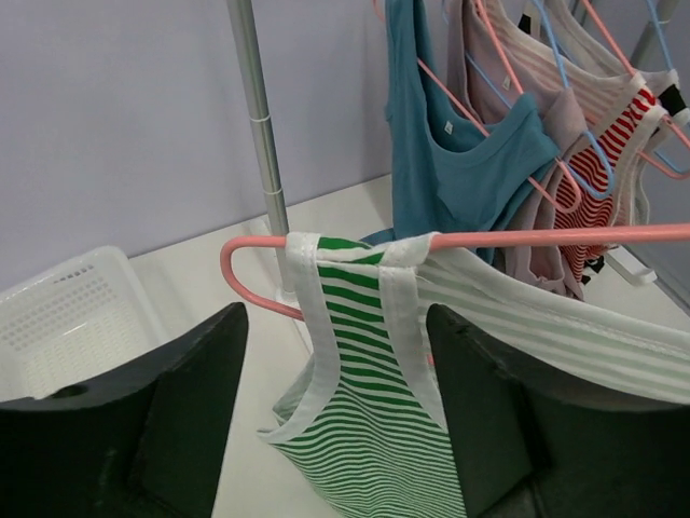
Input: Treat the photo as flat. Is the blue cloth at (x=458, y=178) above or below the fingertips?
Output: In the photo, the blue cloth at (x=458, y=178) is above the fingertips.
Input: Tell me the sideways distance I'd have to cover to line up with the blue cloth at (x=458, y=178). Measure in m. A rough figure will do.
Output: Looks like 0.14 metres to the right.
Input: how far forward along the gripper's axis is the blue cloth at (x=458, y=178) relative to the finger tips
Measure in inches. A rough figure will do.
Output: I'd say 14 inches.
